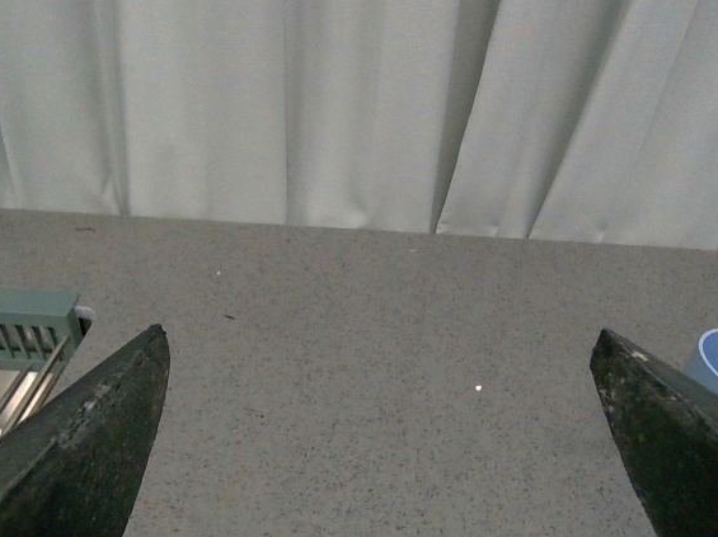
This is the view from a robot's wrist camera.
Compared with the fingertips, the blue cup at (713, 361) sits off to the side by 28.2 cm right.
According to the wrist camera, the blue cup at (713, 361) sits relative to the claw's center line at 19.6 cm down.
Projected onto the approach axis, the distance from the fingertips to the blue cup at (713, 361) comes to 21.0 cm.
